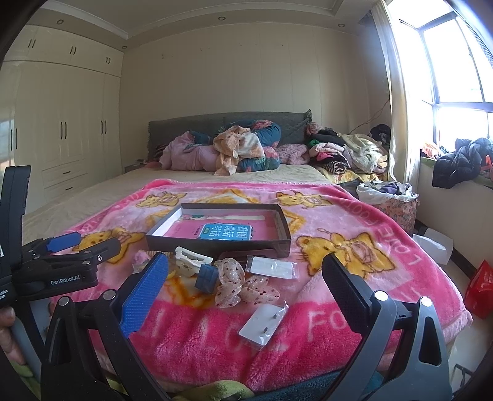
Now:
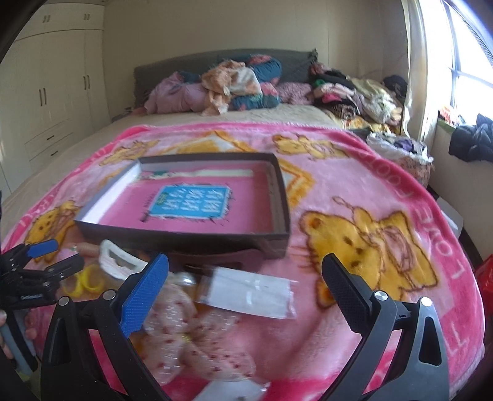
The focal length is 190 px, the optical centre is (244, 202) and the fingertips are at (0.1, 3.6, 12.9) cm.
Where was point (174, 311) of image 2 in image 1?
[235, 272]
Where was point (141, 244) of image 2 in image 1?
[200, 249]
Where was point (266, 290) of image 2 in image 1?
[280, 266]
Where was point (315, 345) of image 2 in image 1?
[309, 286]
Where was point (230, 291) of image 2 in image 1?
[262, 266]
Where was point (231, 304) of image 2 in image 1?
[263, 272]
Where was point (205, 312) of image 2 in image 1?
[250, 276]
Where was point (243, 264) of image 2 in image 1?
[266, 256]
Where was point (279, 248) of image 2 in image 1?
[285, 250]
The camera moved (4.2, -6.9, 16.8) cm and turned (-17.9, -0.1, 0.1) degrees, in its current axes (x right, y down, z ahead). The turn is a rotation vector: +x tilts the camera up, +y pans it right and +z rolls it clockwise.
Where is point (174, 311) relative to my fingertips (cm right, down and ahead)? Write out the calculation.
Match in image 1: (235, 272)
Lens distortion: too large to triangulate
Depth ≈ 12.3 cm
Right of the camera ≈ -5.5 cm
Down from the camera ≈ 8.5 cm
Offset = (right, down, depth) - fingertips = (-5.5, 8.5, 12.3) - (0.1, 3.6, 12.9) = (-5.6, 4.9, -0.6) cm
Between the fingers? no
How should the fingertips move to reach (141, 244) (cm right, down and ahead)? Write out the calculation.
Match in image 1: (200, 249)
Lens distortion: too large to triangulate
Depth ≈ 19.8 cm
Right of the camera ≈ -12.3 cm
Down from the camera ≈ 5.1 cm
Offset = (right, down, depth) - fingertips = (-12.3, 5.1, 19.8) - (0.1, 3.6, 12.9) = (-12.4, 1.5, 6.9) cm
Between the fingers? no
